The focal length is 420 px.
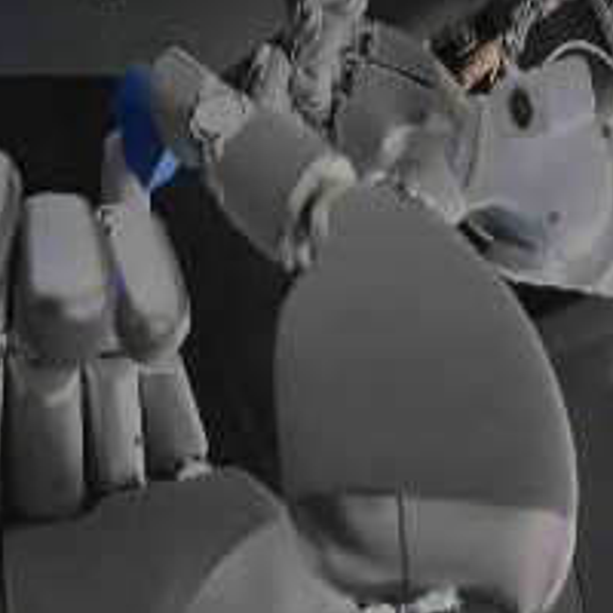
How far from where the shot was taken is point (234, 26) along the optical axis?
527 mm

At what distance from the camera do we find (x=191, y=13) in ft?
1.359

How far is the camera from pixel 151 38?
0.412 m

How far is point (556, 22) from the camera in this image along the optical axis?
1014 millimetres

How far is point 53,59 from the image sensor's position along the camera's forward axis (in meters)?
0.314

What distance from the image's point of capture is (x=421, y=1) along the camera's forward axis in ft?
4.085
